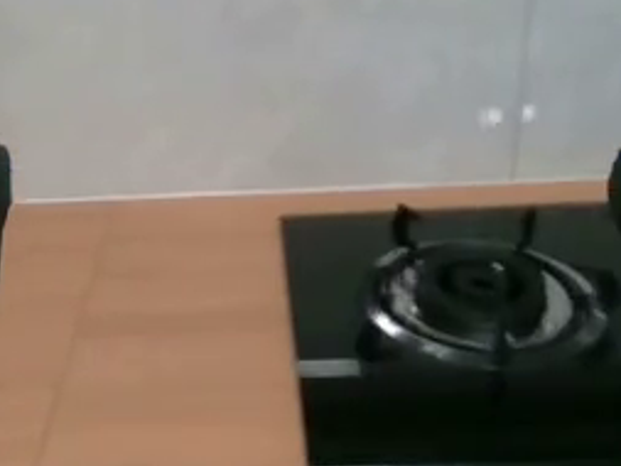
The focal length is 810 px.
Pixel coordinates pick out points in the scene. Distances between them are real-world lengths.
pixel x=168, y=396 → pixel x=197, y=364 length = 4.2 cm.
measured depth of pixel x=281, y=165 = 92.8 cm.
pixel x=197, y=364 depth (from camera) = 64.9 cm.
